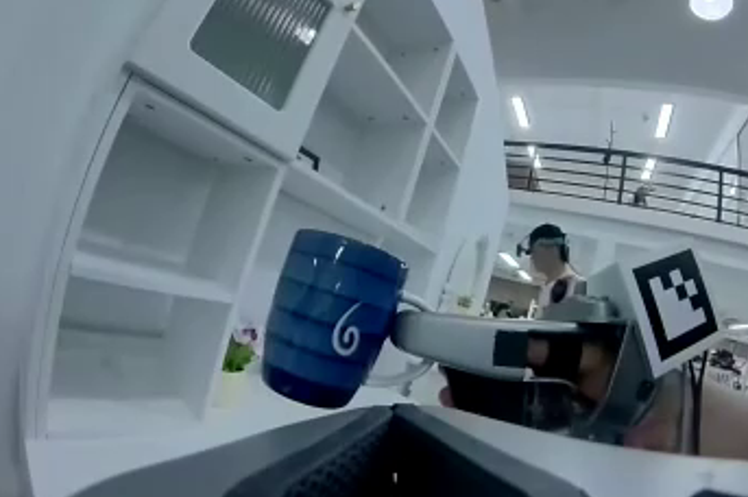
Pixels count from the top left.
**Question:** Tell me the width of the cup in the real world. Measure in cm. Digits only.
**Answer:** 7.2

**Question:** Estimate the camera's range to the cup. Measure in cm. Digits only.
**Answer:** 17.3

